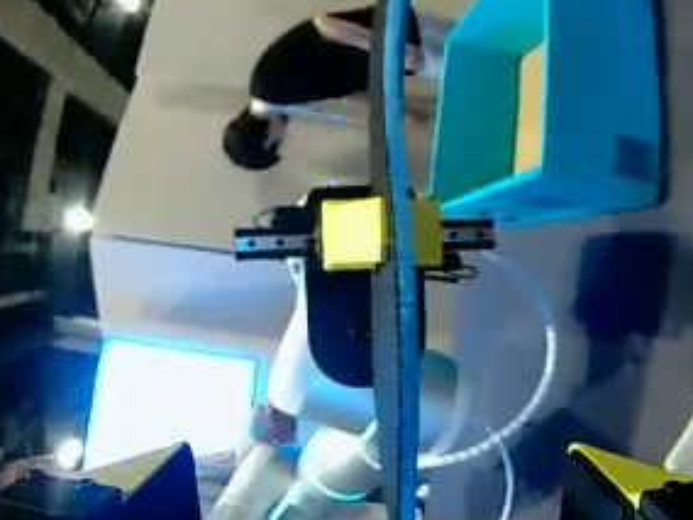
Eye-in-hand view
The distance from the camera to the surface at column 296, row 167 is 1.99 meters.
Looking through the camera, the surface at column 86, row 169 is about 4.86 meters away.
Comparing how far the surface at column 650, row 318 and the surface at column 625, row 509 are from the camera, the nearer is the surface at column 625, row 509.
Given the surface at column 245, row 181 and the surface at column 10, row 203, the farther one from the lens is the surface at column 10, row 203.
